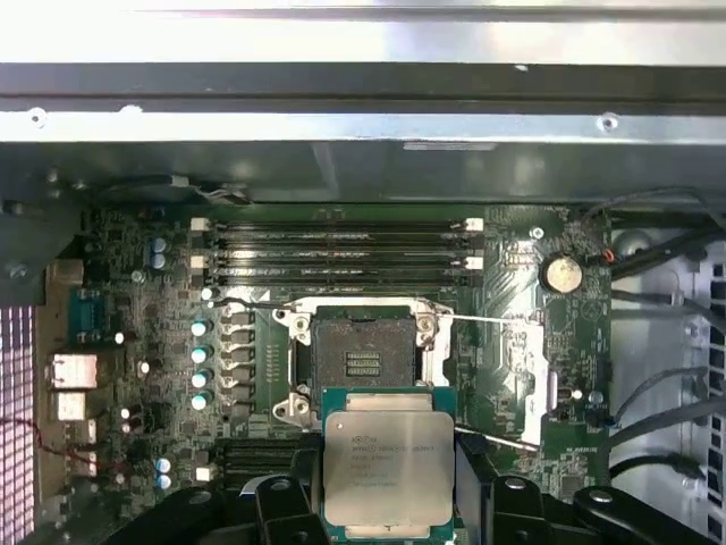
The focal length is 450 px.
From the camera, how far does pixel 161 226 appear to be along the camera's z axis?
0.259 metres

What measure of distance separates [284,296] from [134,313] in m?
0.088

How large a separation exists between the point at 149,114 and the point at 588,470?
0.932 ft

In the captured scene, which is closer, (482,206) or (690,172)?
(690,172)

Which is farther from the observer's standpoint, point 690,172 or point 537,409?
point 537,409

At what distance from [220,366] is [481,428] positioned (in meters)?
0.155

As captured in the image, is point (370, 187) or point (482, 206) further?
point (482, 206)

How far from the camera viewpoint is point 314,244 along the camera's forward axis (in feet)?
0.846

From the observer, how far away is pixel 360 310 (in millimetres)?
257

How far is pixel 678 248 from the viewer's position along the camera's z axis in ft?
0.872

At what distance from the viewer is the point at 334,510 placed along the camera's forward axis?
0.148 m

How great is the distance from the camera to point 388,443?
5.86 inches

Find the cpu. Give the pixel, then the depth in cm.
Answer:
(388, 466), 14.8 cm

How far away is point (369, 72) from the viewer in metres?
0.107

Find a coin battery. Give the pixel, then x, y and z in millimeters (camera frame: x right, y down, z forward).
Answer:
(558, 274), at (112, -3, 254)

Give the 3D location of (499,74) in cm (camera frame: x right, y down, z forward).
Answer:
(3.3, -4.9, 10.7)

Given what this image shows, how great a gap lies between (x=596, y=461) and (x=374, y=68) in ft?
0.839

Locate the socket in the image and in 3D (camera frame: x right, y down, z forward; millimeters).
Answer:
(363, 353), at (1, 42, 256)

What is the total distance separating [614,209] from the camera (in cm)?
27.2

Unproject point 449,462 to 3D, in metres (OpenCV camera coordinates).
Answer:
(0.029, 0.061, 0.149)
